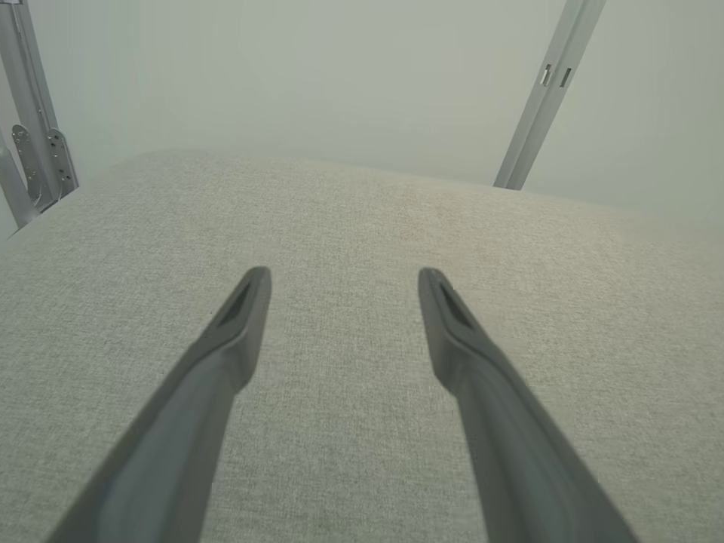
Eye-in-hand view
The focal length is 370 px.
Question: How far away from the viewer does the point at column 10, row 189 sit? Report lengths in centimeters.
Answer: 62.9

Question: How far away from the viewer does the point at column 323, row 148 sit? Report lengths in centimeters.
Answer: 75.4

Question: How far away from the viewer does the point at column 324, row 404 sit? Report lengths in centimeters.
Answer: 20.5

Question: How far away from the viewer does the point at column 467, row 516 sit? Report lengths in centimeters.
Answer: 18.1

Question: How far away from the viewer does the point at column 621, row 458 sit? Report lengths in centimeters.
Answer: 21.5

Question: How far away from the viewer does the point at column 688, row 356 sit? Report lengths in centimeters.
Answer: 28.1

